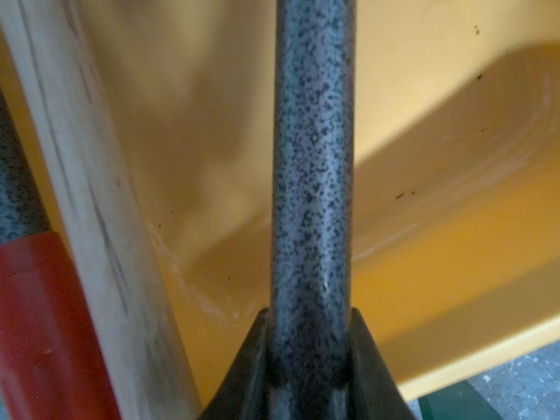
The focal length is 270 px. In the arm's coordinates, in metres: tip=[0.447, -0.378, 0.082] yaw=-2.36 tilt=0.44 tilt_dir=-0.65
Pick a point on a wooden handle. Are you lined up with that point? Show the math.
Wooden handle: at (83, 148)
Where the gripper would land: (307, 330)
Gap right in the image ≈ -0.065 m
Gap up in the image ≈ 0.059 m
Image right, in the arm's axes = (cos(yaw), sin(yaw)) = (cos(-2.36), sin(-2.36)) = (-0.710, -0.704)
Image up, in the arm's axes = (-sin(yaw), cos(yaw)) = (0.704, -0.710)
Move = gap right · image right + gap up · image up = -0.065 · (-0.710, -0.704) + 0.059 · (0.704, -0.710) = (0.088, 0.004) m
Target = tip + move = (0.447, -0.378) + (0.088, 0.004) = (0.535, -0.374) m
Distance to move = √(0.088² + 0.004²) = 0.088 m
Lined up (within 0.02 m)? 0.088 ≥ 0.02, so no
